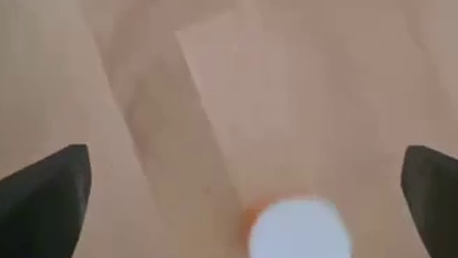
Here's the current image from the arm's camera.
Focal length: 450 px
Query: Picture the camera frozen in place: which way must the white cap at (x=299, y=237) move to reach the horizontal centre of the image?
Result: left
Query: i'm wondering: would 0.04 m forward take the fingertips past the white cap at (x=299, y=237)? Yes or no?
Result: no
